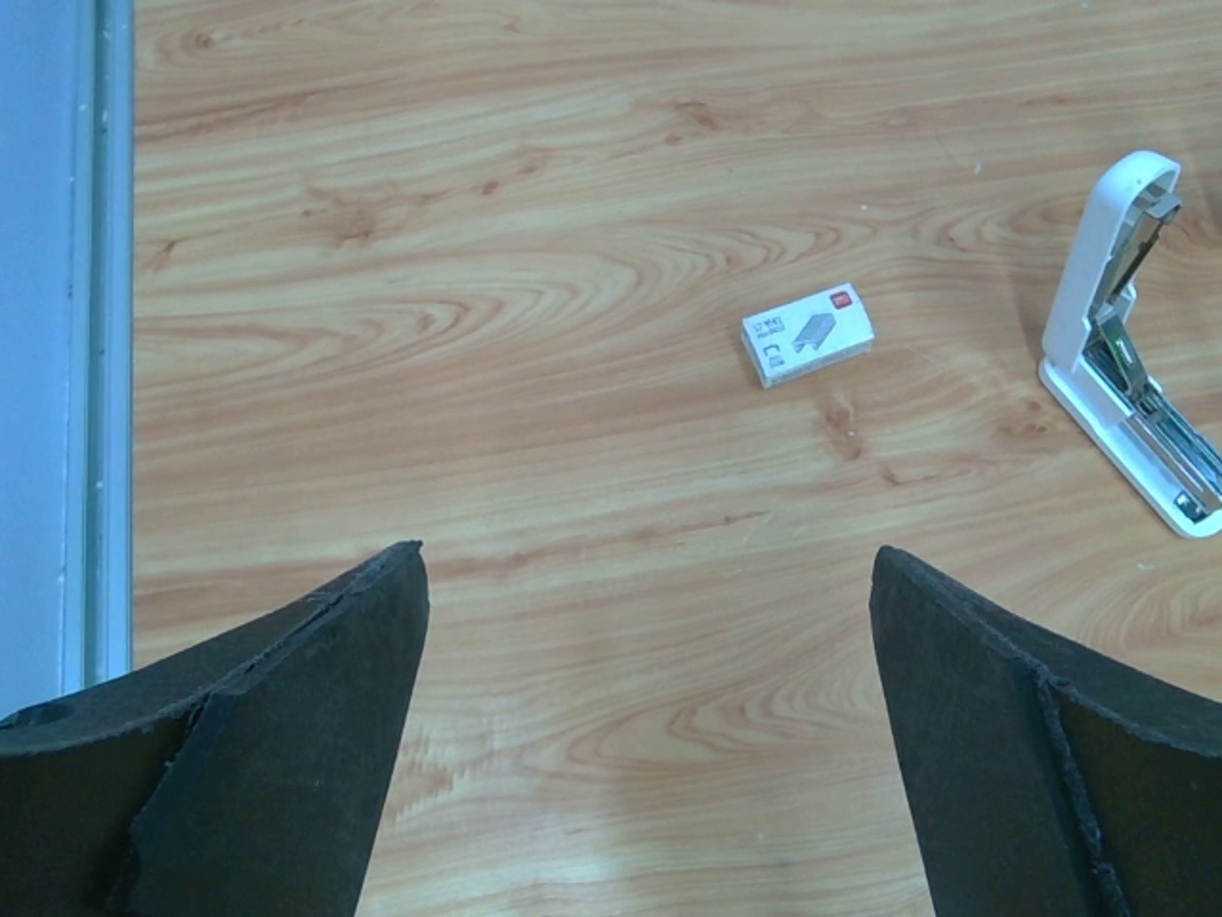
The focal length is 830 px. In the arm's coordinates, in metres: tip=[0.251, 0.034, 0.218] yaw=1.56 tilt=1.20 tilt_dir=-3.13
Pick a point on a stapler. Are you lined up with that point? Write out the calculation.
Stapler: pixel (1102, 386)
Where the gripper would land, going straight down: (663, 659)
Gap right in the image ≈ 0.191 m
Gap up in the image ≈ 0.116 m
Image right, in the arm's axes = (cos(yaw), sin(yaw)) = (cos(1.56), sin(1.56)) = (0.011, 1.000)
Image up, in the arm's axes = (-sin(yaw), cos(yaw)) = (-1.000, 0.011)
Move = gap right × image right + gap up × image up = 0.191 × (0.011, 1.000) + 0.116 × (-1.000, 0.011) = (-0.114, 0.192) m
Goal = tip + move = (0.251, 0.034) + (-0.114, 0.192) = (0.137, 0.226) m
Distance to move = √((-0.114)² + 0.192²) = 0.223 m
Lined up (within 0.02 m)? 0.223 ≥ 0.02, so no
